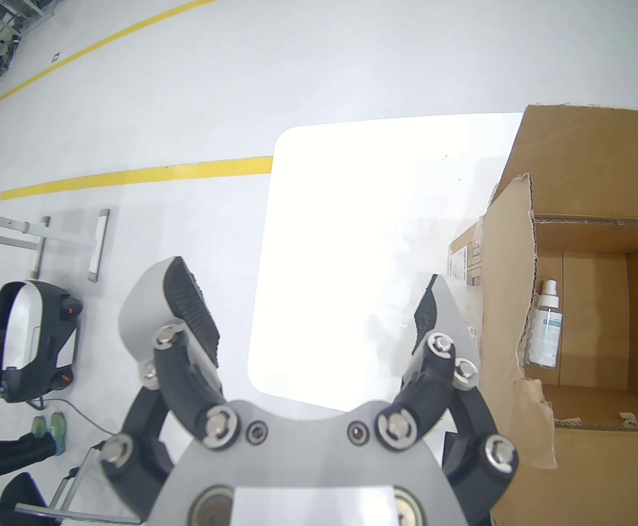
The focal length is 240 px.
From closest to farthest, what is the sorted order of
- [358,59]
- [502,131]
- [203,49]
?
[502,131] < [358,59] < [203,49]

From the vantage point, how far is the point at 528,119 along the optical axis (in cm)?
20.0

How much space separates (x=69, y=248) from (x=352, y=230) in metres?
2.12

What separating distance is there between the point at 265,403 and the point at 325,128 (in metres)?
1.12

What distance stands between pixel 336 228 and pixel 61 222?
2261 mm

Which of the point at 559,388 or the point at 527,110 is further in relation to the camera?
the point at 559,388

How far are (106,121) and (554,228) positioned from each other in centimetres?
255.8

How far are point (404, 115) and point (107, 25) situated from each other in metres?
2.96

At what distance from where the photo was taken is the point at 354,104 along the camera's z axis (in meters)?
1.21

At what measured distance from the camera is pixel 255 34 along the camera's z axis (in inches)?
57.43

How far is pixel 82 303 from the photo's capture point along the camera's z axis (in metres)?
1.48

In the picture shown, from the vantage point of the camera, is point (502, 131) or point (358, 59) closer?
point (502, 131)

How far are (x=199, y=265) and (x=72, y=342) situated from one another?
3.290 feet

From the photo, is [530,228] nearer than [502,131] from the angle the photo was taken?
Yes

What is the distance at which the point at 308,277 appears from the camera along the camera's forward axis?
1.621 feet

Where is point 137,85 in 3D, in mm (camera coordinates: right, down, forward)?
(-1300, -1352, 1668)

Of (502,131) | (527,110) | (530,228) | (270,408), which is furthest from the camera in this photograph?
(270,408)

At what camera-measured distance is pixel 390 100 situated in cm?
116.5

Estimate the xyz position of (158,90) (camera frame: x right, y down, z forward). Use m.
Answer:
(-1.079, -1.245, 1.596)

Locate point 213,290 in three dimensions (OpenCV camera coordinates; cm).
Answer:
(-50.9, 12.5, 124.4)

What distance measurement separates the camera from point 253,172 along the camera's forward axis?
4.241 feet

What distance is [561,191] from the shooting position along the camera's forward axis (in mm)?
239

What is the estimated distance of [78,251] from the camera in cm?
156.9
